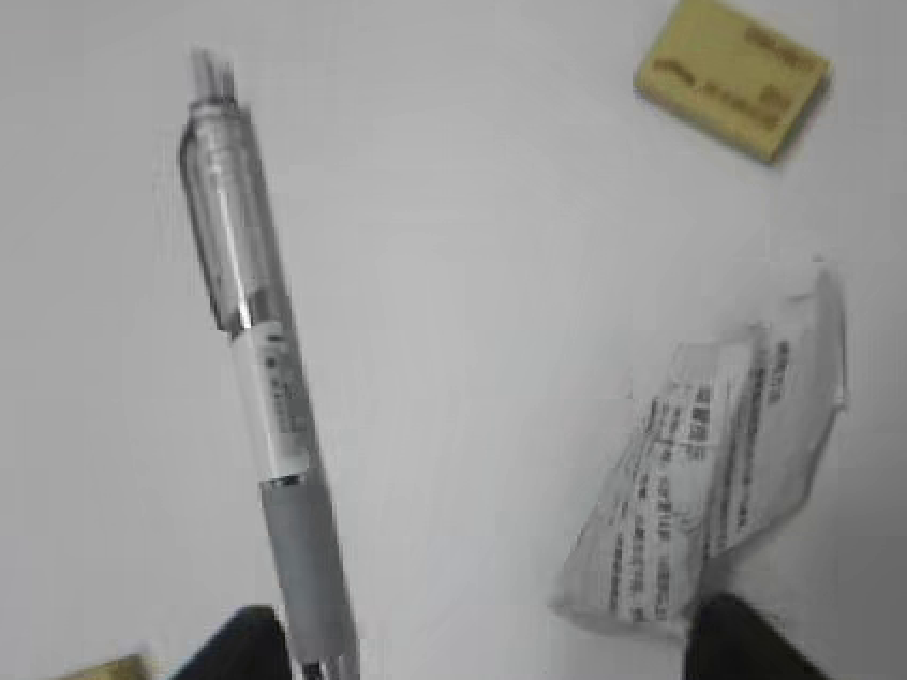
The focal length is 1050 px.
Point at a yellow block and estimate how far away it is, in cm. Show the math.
Position in the image: (732, 71)
Edges: (658, 35), (807, 119)
Size in the image = sqrt((807 - 658)**2 + (119 - 35)**2) = 171 px
Actual size ~ 3.4 cm
Depth = focal length * actual size / size in the image = 1050 * 3.4 / 171 = 20.9 cm
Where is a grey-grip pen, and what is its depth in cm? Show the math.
Position in the image: (262, 419)
Edges: (240, 396), (307, 382)
Size in the image = sqrt((307 - 240)**2 + (396 - 382)**2) = 68 px
Actual size ~ 1.4 cm
Depth = focal length * actual size / size in the image = 1050 * 1.4 / 68 = 21.6 cm
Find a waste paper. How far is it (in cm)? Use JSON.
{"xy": [710, 479], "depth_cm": 17.9}
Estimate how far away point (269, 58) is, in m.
0.230
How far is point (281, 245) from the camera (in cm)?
23.0
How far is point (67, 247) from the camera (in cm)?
23.7
